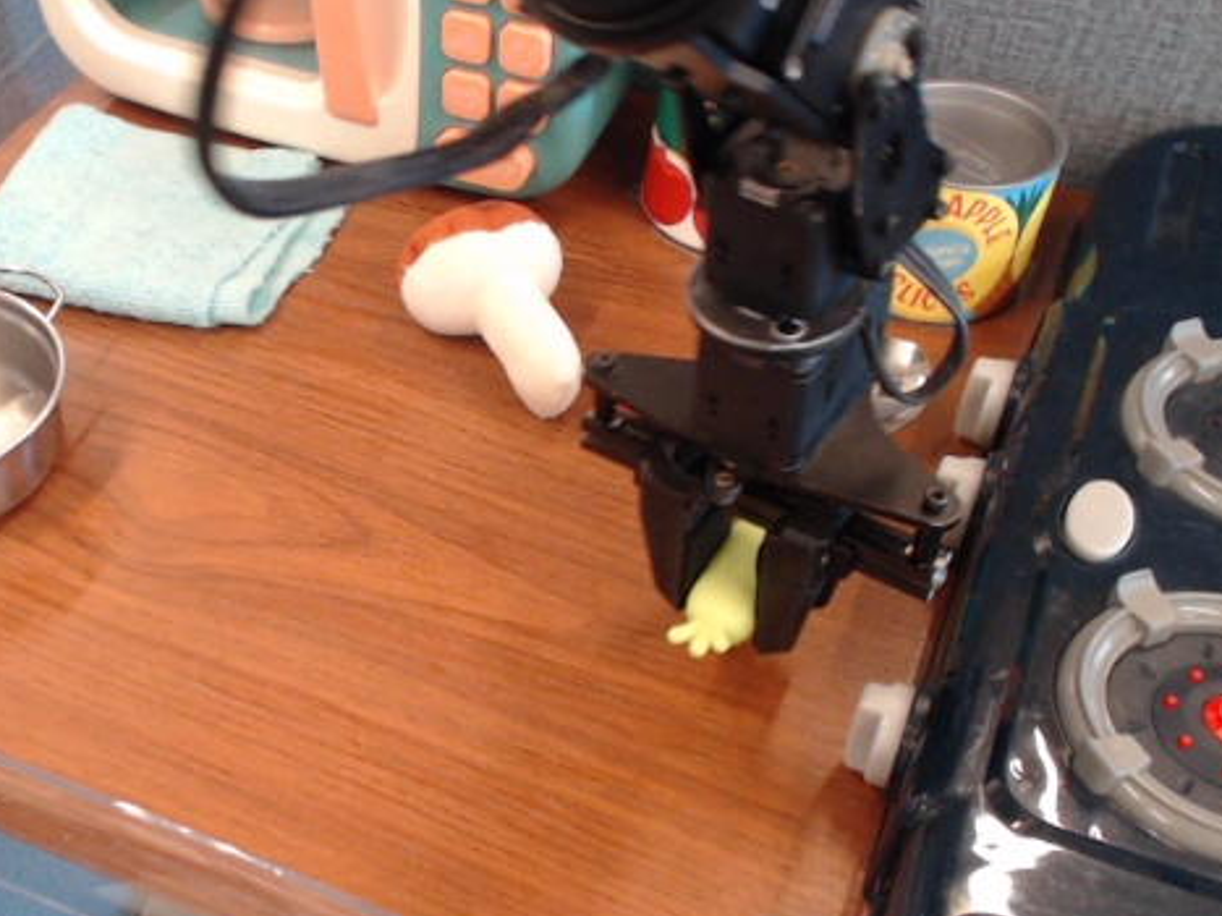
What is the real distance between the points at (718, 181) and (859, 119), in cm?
4.0
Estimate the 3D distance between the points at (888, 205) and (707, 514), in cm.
11.9
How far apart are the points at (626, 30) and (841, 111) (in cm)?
6.7
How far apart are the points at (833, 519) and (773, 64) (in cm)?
14.1
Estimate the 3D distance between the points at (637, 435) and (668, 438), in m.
0.014
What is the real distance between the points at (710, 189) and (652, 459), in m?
0.090
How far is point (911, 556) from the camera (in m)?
0.386
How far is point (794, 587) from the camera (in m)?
0.402
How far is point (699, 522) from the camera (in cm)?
42.3
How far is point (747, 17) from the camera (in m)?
0.268
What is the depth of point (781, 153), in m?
0.338
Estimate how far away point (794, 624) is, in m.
0.413
